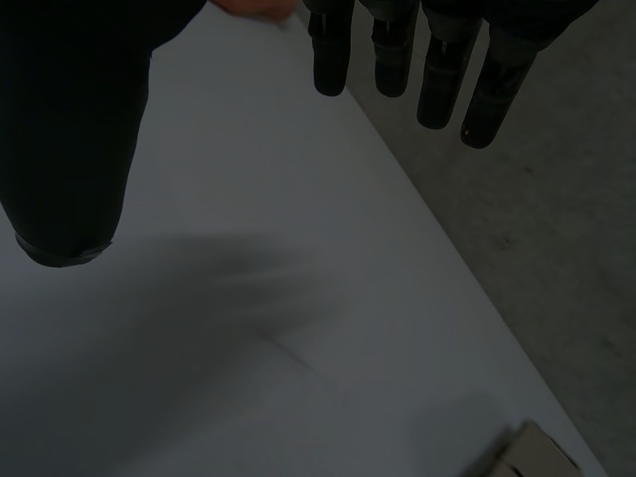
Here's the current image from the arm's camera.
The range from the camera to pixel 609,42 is 55.8 cm.
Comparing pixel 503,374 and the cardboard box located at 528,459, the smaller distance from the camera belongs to the cardboard box located at 528,459.
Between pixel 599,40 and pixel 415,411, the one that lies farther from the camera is pixel 599,40.
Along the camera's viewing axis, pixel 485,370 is 46.3 cm out.
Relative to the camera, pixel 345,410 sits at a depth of 25.9 cm.
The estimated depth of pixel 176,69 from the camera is 36.3 cm.
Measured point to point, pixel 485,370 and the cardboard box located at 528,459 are 17.0 cm apart.
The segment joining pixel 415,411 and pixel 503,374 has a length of 25.1 cm.
